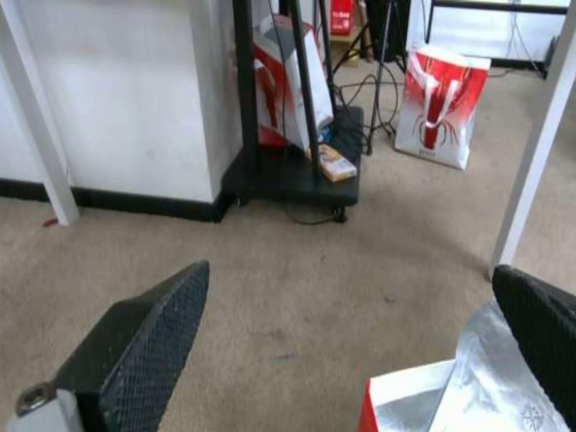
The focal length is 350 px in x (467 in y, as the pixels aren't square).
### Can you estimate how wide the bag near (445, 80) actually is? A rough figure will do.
Roughly 27 cm.

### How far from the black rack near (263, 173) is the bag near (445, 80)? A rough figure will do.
Roughly 71 cm.

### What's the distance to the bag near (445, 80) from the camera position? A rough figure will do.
Roughly 125 cm.

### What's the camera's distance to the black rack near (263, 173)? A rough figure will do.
Roughly 108 cm.

